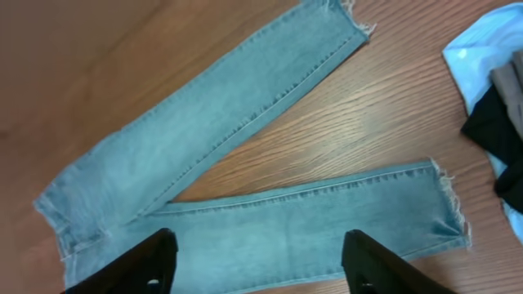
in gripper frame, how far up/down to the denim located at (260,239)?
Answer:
294 mm down
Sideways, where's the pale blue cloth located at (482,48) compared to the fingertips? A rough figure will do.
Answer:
293 mm to the right
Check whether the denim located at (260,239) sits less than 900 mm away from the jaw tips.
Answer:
yep
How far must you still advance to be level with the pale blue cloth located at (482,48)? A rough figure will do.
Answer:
~300 mm
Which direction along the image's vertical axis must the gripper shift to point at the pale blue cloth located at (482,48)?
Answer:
up
